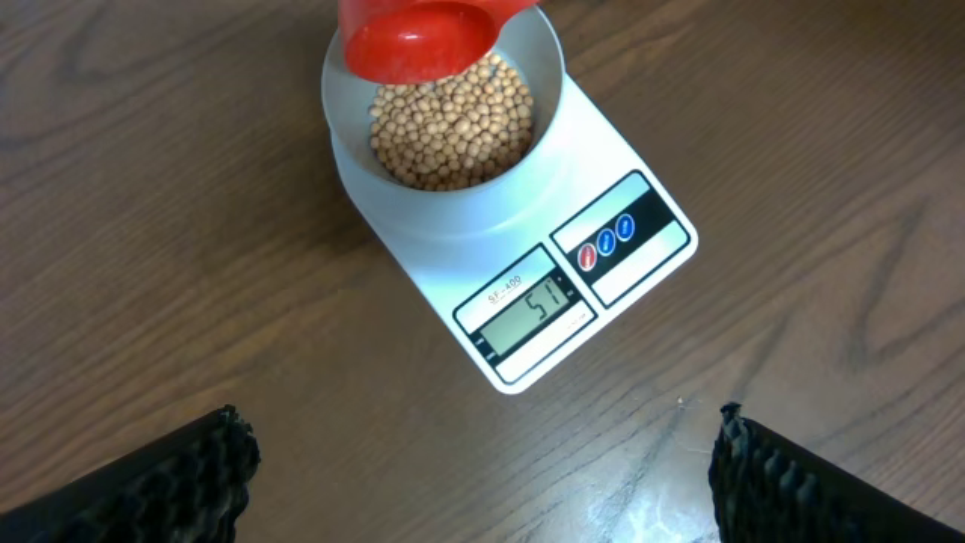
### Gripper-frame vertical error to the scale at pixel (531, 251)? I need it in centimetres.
Down 4.3 centimetres

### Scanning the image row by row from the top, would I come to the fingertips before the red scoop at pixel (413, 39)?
No

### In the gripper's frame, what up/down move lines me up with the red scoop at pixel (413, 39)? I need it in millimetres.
Up 70 millimetres

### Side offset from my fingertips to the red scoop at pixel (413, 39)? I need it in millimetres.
Left 29 millimetres

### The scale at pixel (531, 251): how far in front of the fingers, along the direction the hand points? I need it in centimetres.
19.3 centimetres

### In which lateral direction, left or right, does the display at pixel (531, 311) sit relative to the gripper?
Right

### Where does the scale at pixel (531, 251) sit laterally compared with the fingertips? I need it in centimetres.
Right 2.7 centimetres

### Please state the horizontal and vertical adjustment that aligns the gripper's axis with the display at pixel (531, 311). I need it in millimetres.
Right 26 millimetres / down 74 millimetres

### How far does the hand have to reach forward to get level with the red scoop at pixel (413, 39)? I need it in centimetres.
15.1 centimetres

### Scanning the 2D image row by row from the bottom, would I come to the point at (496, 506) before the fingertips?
Yes

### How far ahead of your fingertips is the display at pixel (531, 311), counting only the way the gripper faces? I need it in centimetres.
17.6 centimetres

